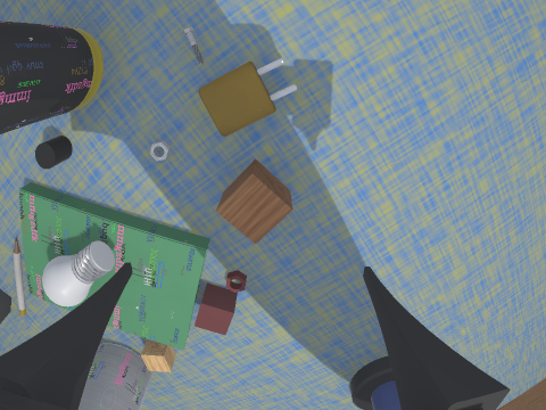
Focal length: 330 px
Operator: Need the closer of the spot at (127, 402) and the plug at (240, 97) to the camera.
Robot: plug at (240, 97)
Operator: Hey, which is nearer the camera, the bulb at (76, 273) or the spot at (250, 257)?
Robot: bulb at (76, 273)
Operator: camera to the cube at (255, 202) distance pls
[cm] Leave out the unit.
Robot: 21.1
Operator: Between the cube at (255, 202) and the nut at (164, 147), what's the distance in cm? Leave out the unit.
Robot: 7.8
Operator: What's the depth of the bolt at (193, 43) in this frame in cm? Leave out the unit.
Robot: 19.9
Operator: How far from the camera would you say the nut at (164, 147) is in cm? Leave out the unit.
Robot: 22.5
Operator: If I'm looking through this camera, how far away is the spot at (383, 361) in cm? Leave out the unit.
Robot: 31.2
